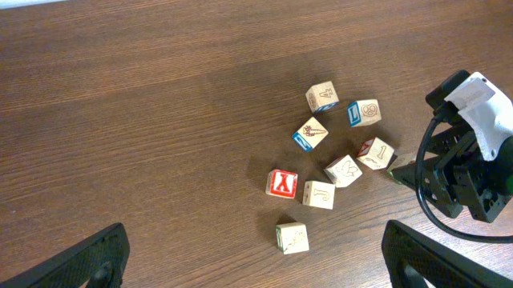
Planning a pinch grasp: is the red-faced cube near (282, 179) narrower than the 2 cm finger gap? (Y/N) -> N
